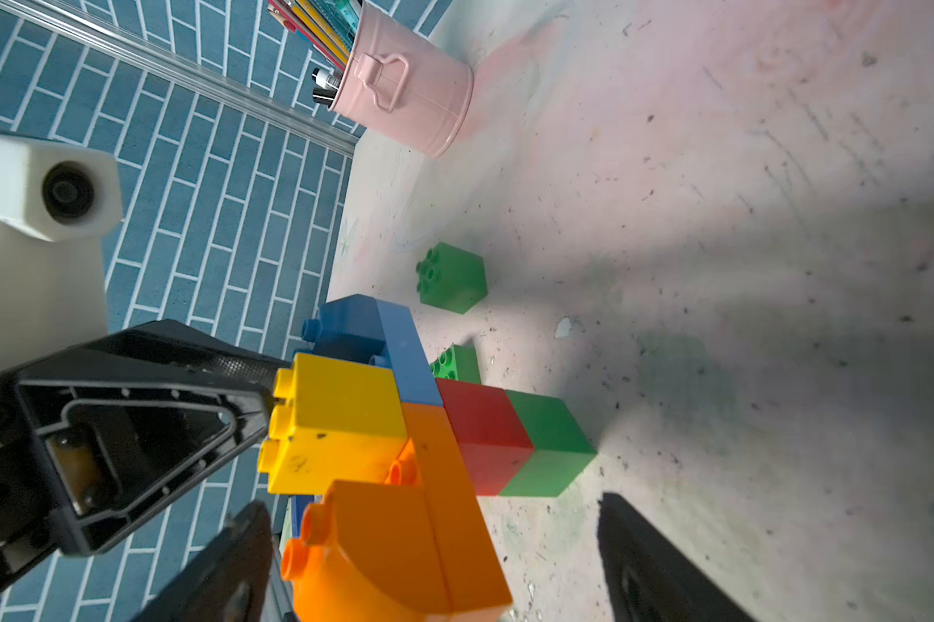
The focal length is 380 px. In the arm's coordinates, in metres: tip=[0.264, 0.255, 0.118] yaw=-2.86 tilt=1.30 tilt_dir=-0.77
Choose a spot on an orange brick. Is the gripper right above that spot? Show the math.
Orange brick: at (392, 549)
Spot straight below the gripper: (686, 522)
Gap right in the image ~ -0.008 m
Gap up in the image ~ -0.007 m
Image right, in the arm's axes = (cos(yaw), sin(yaw)) = (cos(-2.86), sin(-2.86)) = (-0.961, -0.278)
Image up, in the arm's axes = (-sin(yaw), cos(yaw)) = (0.278, -0.961)
Move = gap right * image right + gap up * image up = -0.008 * (-0.961, -0.278) + (-0.007) * (0.278, -0.961) = (0.006, 0.009) m
Target = tip + move = (0.264, 0.255) + (0.006, 0.009) = (0.270, 0.264) m
Distance to move = sqrt(0.006**2 + 0.009**2) = 0.011 m
Lined up (within 0.02 m)? 0.011 < 0.02, so yes
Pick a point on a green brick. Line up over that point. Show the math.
Green brick: at (545, 441)
Spot straight below the gripper: (686, 522)
Gap right in the image ~ -0.032 m
Gap up in the image ~ 0.029 m
Image right, in the arm's axes = (cos(yaw), sin(yaw)) = (cos(-2.86), sin(-2.86)) = (-0.961, -0.278)
Image up, in the arm's axes = (-sin(yaw), cos(yaw)) = (0.278, -0.961)
Move = gap right * image right + gap up * image up = -0.032 * (-0.961, -0.278) + 0.029 * (0.278, -0.961) = (0.039, -0.019) m
Target = tip + move = (0.264, 0.255) + (0.039, -0.019) = (0.303, 0.236) m
Distance to move = sqrt(0.039**2 + (-0.019)**2) = 0.043 m
Already lined up (within 0.02 m)? 0.043 >= 0.02, so no
